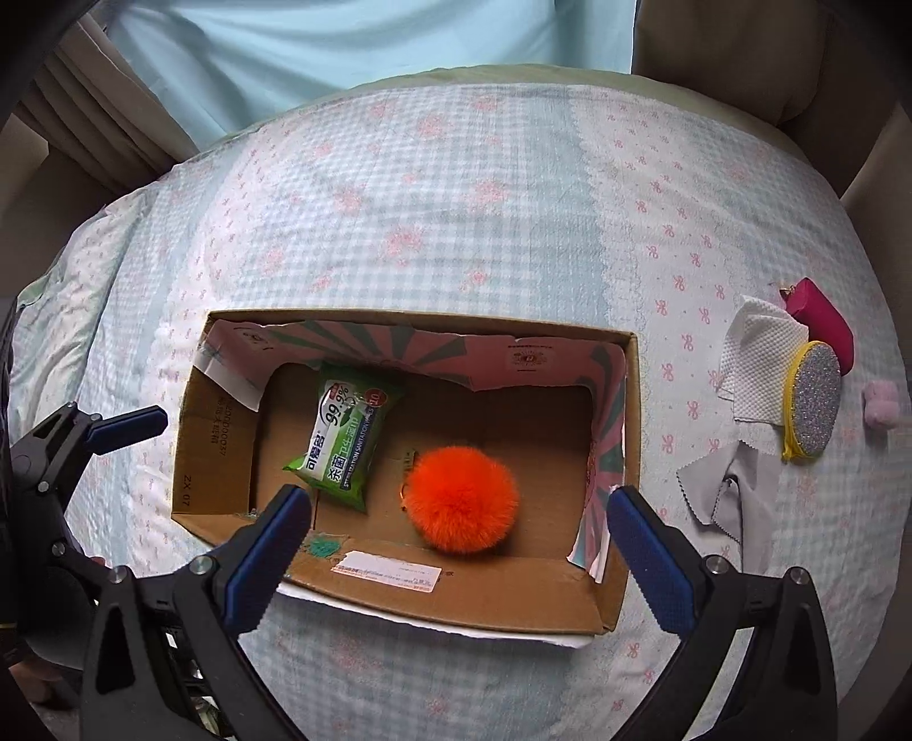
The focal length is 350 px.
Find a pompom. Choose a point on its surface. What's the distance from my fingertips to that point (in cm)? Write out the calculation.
Where the fingertips would meet: pixel (460, 487), depth ≈ 12.9 cm
Pompom: pixel (462, 499), depth ≈ 20.8 cm
Ahead = object depth - fingertip depth = 20.8 - 12.9 = 7.9 cm
Right of the fingertips ≈ 0.2 cm
Down from the fingertips ≈ 3.0 cm
Straight-line distance = √(ahead² + right² + down²) = √(7.9² + 0.2² + 3.0²) = 8.5 cm
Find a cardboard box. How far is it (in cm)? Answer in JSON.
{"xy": [456, 599], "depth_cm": 17.4}
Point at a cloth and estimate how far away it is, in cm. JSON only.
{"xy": [736, 485], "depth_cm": 21.9}
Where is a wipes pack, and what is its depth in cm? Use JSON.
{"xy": [342, 439], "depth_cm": 25.1}
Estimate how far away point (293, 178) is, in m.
0.402
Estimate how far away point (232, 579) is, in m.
0.062
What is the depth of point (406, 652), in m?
0.237
